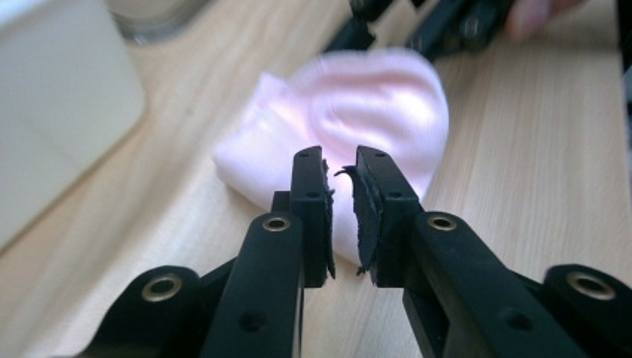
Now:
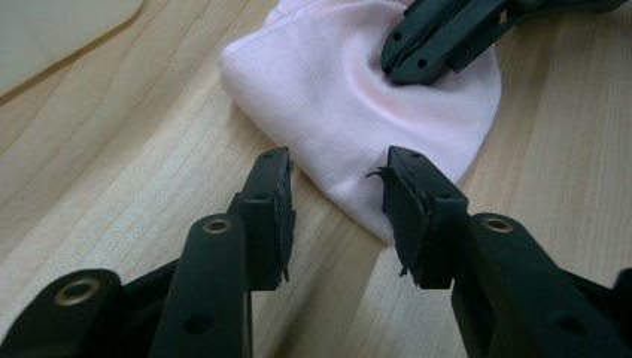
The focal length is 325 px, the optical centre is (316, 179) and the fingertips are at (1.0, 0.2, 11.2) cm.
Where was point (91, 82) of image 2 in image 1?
[112, 182]
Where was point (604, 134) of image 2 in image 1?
[536, 160]
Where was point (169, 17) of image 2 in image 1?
[166, 116]
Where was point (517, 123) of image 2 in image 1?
[460, 162]
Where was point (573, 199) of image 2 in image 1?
[510, 223]
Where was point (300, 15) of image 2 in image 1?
[265, 109]
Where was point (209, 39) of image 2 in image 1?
[198, 130]
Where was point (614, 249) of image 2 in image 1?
[547, 261]
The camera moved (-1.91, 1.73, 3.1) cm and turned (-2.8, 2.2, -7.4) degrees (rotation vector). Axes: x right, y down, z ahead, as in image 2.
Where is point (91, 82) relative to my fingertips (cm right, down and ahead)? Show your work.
In image 1: (112, 182)
Lens distortion: small
Corrected for the turn = (112, 182) rotated by (2.8, -2.2, 7.4) degrees = (96, 138)
Disparity in y = 138 - 82 = 56 px
Pixels from centre = 138 - 179 = -41 px
Depth = (focal length * move down - pixels from centre * move ahead) / disparity = (325 * 1.73 - (-41) * 3.1) / 56 = (562.25 - (-127.1)) / 56 = 689.35 / 56 = 12.3 cm
Right of the camera = (x - centre x) * depth / focal length = (91 - 316) * 12.3 / 325 = -8.5 cm
Down from the camera = (y - centre y) * depth / focal length = (82 - 179) * 12.3 / 325 = -3.7 cm
Offset = (right, down, depth) - fingertips = (-8.5, -3.7, 12.3) - (1.0, 0.2, 11.2) = (-9.5, -3.9, 1.1) cm
Between the fingers? no
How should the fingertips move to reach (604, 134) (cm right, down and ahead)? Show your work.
In image 1: (536, 160)
Lens distortion: small
Corrected for the turn = (536, 160) rotated by (2.8, -2.2, 7.4) degrees = (520, 172)
Disparity in x = 520 - 604 = -84 px
Pixels from centre = 520 - 316 = 204 px
Depth = (focal length * move right - pixels from centre * move ahead) / disparity = (325 * (-1.91) - 204 * 3.1) / (-84) = (-620.75 - 632.4) / (-84) = -1253.15 / (-84) = 14.9 cm
Right of the camera ≈ 13.4 cm
Down from the camera ≈ -2.1 cm
Offset = (right, down, depth) - fingertips = (13.4, -2.1, 14.9) - (1.0, 0.2, 11.2) = (12.4, -2.3, 3.7) cm
Between the fingers? no
